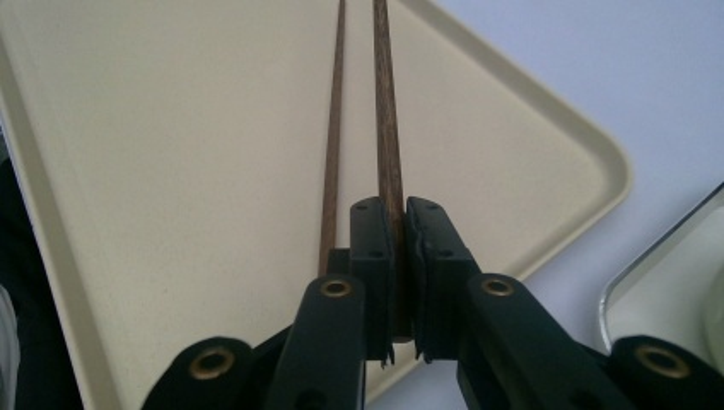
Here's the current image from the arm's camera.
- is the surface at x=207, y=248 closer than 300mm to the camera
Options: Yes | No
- Yes
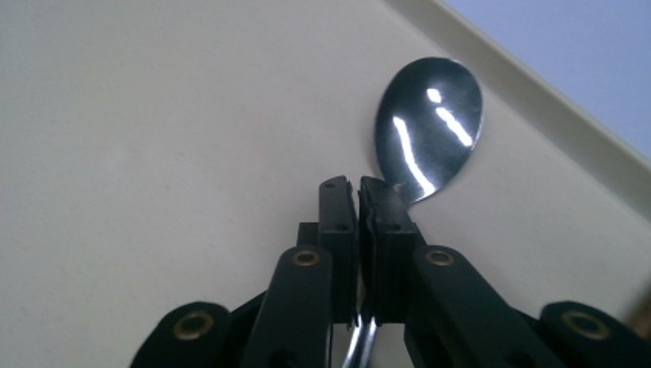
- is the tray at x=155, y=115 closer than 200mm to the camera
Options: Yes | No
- Yes
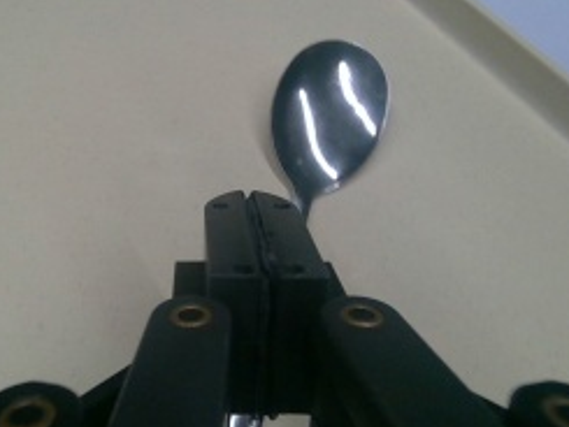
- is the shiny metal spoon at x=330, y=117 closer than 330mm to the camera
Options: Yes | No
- Yes
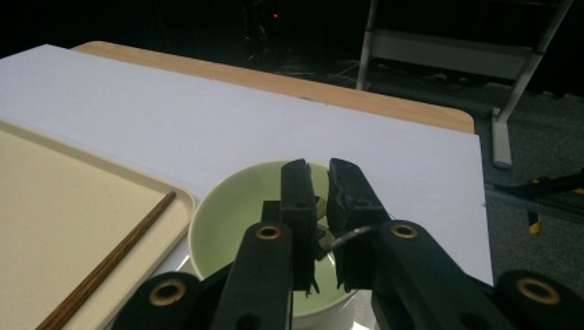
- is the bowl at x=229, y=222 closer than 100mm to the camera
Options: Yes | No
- No
